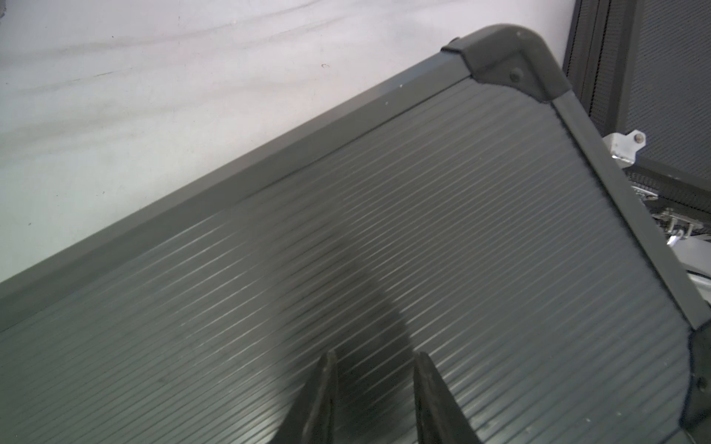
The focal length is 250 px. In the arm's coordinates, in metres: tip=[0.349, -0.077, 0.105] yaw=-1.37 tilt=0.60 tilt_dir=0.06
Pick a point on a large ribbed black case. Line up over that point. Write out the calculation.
Large ribbed black case: at (440, 222)
Spot straight below the gripper: (360, 357)
Offset right in the picture ≈ 0.036 m
Offset up in the picture ≈ 0.052 m
Picture right, in the arm's axes = (cos(yaw), sin(yaw)) = (cos(-1.37), sin(-1.37)) = (0.199, -0.980)
Picture up, in the arm's axes = (-sin(yaw), cos(yaw)) = (0.980, 0.199)
Move = offset right * picture right + offset up * picture up = 0.036 * (0.199, -0.980) + 0.052 * (0.980, 0.199) = (0.058, -0.025) m
Target = tip + move = (0.349, -0.077) + (0.058, -0.025) = (0.407, -0.102) m
Distance to move = sqrt(0.058^2 + (-0.025)^2) = 0.063 m
Lined up before moving (within 0.02 m)? 0.063 >= 0.02, so no
